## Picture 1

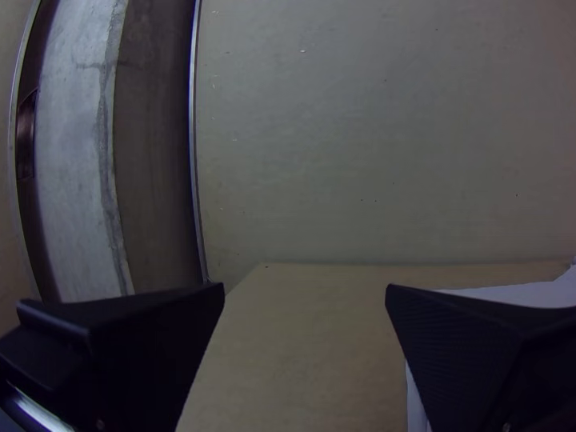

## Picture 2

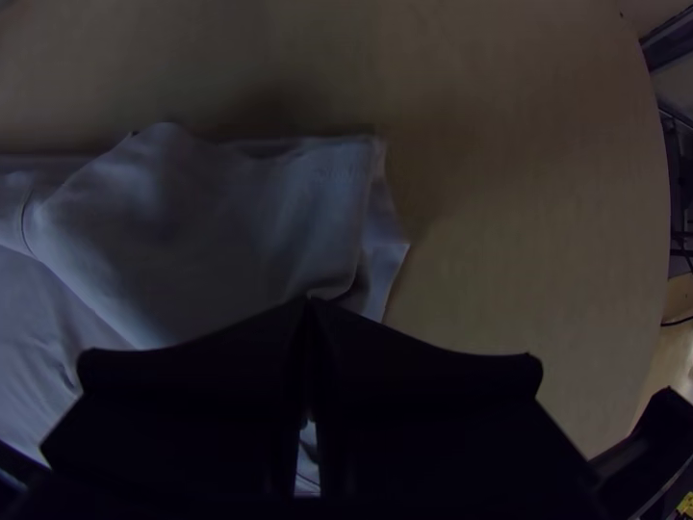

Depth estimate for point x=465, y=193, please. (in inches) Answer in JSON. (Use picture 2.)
{"answer_in": 7.7}
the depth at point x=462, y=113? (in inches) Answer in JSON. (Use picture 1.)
{"answer_in": 17.9}
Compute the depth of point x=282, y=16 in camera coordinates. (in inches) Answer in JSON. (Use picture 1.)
{"answer_in": 19.6}
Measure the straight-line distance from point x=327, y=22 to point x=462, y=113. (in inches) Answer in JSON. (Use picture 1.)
{"answer_in": 13.4}
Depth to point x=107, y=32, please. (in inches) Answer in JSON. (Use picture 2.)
{"answer_in": 6.2}
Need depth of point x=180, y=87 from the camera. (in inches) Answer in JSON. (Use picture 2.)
{"answer_in": 6.7}
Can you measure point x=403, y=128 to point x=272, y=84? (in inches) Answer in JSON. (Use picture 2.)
{"answer_in": 3.3}
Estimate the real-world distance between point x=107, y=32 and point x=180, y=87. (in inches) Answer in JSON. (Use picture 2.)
{"answer_in": 3.9}
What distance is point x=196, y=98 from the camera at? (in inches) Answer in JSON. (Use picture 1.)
{"answer_in": 23.1}
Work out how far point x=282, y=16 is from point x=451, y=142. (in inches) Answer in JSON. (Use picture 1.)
{"answer_in": 17.9}
